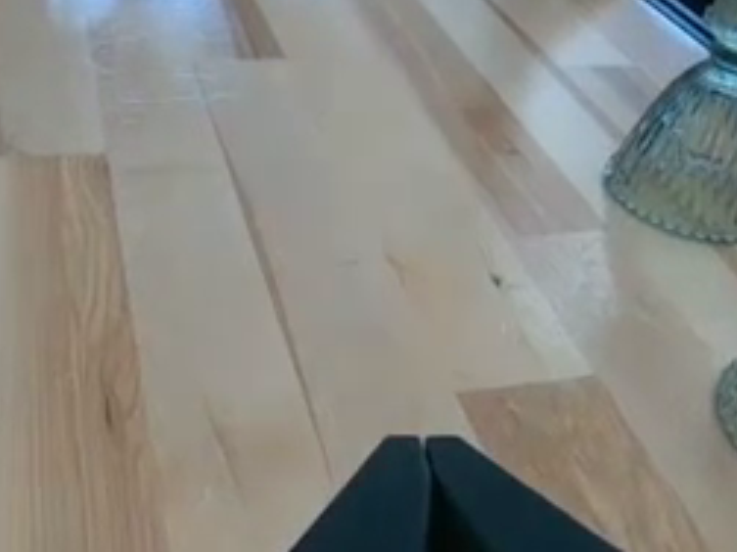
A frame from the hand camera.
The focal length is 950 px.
distance from camera to pixel <245, 286>, in millimeters?
Answer:
~311 mm
From where the camera sits, does pixel <685, 133> lie nearer than pixel <98, 509>?
Answer:
no
Pixel <327, 371> is how far from pixel <450, 162>, in millimeters?
Answer:
~142 mm
What's the straight distance from pixel <189, 236> over to pixel <685, 133>, in millimeters?
Answer:
~190 mm
At what distance from the camera does pixel <327, 371> appear, in millimeters?
Answer:
~282 mm
